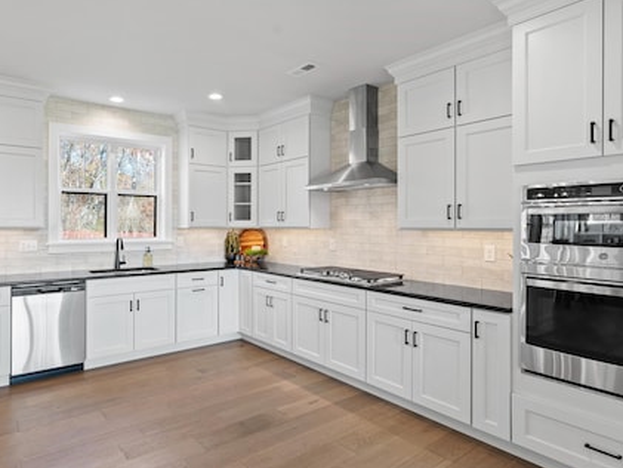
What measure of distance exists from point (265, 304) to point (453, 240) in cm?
202

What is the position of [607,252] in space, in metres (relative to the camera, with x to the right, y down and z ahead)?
(1.47, 0.09, 2.40)

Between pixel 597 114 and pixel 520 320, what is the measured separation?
1193 millimetres

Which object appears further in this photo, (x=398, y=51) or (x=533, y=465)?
(x=398, y=51)

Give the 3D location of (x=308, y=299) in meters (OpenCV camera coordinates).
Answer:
(-0.05, 0.63, 4.10)

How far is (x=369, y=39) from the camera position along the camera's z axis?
3163mm

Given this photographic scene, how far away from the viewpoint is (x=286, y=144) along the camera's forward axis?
15.8 feet

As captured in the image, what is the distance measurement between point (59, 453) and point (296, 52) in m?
3.26

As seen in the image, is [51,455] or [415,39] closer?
[51,455]

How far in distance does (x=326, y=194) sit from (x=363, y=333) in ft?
5.59

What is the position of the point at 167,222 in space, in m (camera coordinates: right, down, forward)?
(-1.78, -0.14, 4.98)

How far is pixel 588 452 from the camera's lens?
2.47 m

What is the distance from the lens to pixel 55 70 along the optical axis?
11.1ft

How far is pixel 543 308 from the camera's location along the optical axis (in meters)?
2.63

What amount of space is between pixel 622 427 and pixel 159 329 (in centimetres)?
366

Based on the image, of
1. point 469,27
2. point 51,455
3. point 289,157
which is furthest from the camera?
point 289,157

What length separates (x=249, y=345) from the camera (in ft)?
15.9

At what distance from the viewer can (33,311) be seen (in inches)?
136

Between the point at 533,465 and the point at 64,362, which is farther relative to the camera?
the point at 64,362

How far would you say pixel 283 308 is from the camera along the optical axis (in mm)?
4382

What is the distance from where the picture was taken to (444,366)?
307 centimetres

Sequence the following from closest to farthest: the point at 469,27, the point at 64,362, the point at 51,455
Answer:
1. the point at 51,455
2. the point at 469,27
3. the point at 64,362

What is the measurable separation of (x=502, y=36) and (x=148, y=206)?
389 centimetres
